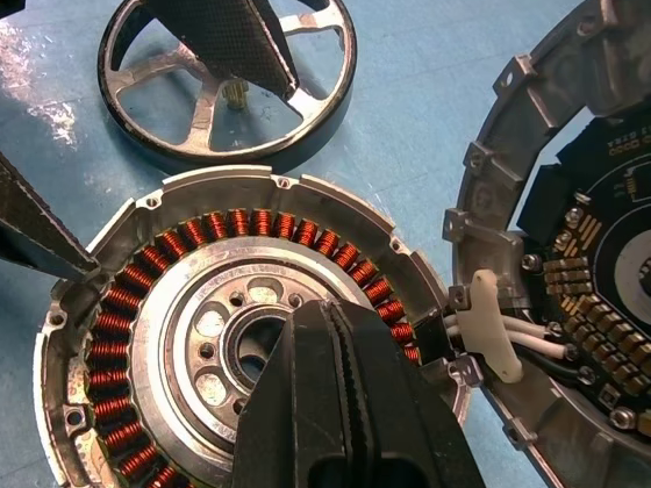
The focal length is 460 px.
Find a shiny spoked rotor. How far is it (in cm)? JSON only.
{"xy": [154, 350], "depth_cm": 10.2}
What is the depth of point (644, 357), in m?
0.073
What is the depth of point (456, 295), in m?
0.110
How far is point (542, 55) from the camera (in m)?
0.084
